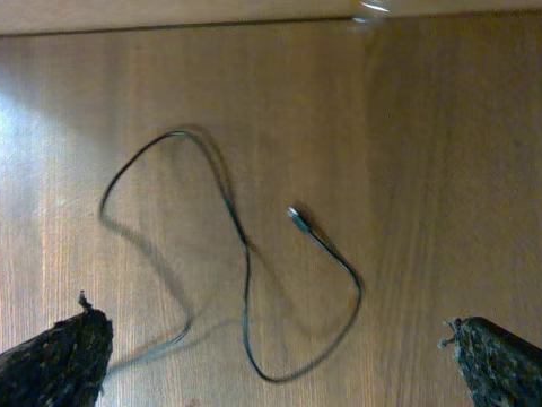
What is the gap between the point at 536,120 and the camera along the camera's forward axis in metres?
0.302

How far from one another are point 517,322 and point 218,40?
35.6 cm

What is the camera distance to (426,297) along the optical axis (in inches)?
12.03

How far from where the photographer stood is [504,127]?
0.304 meters

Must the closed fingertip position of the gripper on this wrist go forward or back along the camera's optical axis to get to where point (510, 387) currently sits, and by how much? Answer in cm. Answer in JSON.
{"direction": "back", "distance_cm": 2.0}

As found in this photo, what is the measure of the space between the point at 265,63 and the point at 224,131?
0.069 meters

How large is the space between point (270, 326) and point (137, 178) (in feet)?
0.563

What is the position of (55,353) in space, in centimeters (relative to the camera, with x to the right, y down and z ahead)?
(-4.3, 3.0, 7.5)

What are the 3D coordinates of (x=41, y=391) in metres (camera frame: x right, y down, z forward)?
(-0.043, 0.036, 0.072)

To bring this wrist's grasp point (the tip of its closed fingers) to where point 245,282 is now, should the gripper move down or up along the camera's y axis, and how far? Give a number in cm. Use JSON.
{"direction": "down", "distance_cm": 3.3}

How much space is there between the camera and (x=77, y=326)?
0.083 m

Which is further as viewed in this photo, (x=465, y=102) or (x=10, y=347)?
(x=10, y=347)

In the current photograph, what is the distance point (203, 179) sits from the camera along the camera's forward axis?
12.60 inches

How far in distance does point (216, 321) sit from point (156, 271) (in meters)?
0.067

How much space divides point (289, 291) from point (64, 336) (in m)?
0.246

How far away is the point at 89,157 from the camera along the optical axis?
327mm

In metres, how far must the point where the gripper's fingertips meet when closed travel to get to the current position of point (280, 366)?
0.242

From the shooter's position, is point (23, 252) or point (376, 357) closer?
point (376, 357)

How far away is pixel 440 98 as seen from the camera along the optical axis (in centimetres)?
30.7

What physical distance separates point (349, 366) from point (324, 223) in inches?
4.91

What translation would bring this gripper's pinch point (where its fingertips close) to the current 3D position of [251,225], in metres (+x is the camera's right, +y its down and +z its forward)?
(-0.021, -0.015, 0.221)

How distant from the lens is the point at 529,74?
303 mm

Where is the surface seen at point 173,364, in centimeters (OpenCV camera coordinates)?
(-8.3, 13.8, 31.9)

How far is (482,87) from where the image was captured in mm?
305

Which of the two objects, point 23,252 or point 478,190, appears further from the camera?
point 23,252
